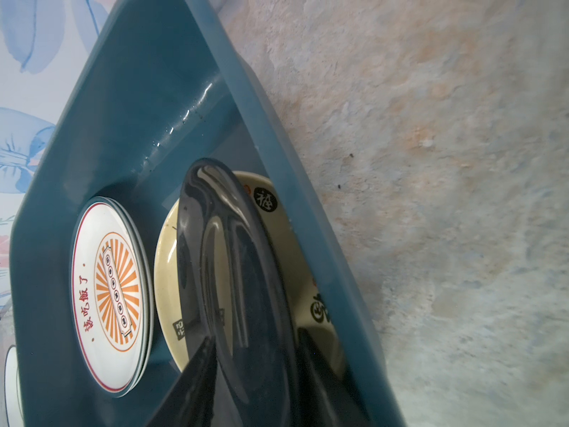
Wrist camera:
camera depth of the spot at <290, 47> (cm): 16.0
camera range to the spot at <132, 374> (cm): 20.6
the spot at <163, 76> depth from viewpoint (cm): 15.8
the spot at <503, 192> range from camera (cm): 11.4
